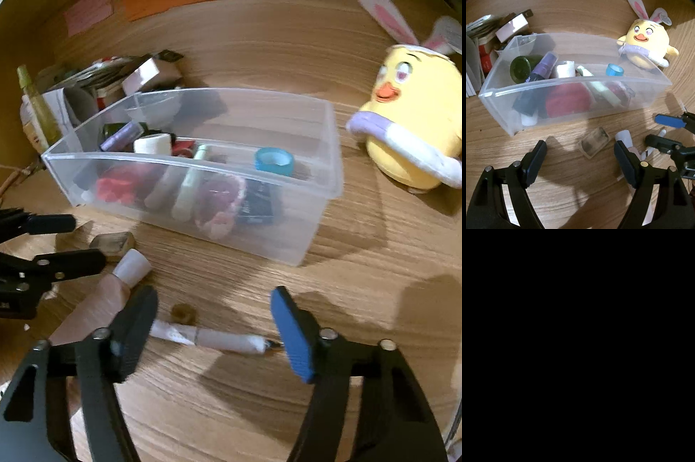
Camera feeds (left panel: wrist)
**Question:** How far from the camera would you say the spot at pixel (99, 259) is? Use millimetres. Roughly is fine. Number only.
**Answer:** 133

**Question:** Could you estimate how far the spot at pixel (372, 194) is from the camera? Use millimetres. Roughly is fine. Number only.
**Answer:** 197

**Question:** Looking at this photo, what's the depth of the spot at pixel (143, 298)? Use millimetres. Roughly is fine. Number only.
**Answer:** 91

